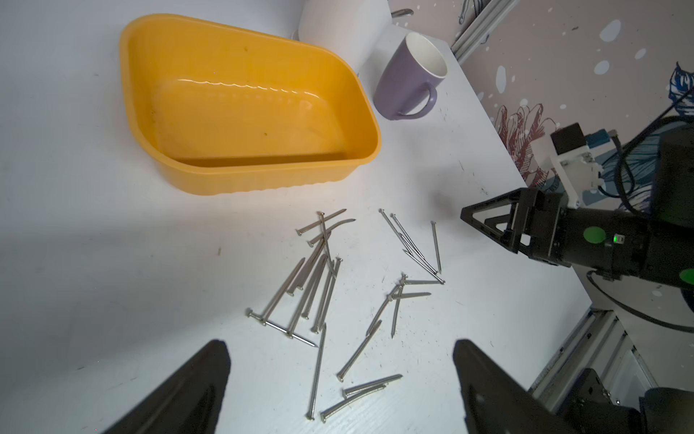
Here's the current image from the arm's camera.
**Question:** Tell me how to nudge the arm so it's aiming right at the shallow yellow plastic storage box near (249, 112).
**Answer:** Depth aside, aligning with the shallow yellow plastic storage box needs a move of 11.5 cm left and 5.5 cm up.

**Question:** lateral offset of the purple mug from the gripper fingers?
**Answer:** Measured left/right from the fingertips, the purple mug sits 10.4 cm right.

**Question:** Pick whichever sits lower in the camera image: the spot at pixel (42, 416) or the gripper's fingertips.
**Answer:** In the camera image, the spot at pixel (42, 416) appears lower than the gripper's fingertips.

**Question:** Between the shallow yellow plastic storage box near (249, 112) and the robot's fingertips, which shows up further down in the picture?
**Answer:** In the picture, the robot's fingertips appear further down.

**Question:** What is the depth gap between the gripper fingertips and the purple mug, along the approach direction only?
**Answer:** The gripper's remaining advance to be level with the purple mug is 33.2 cm.

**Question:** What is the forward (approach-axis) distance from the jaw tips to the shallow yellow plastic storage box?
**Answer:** The axial distance from the jaws to the shallow yellow plastic storage box is 25.9 cm.

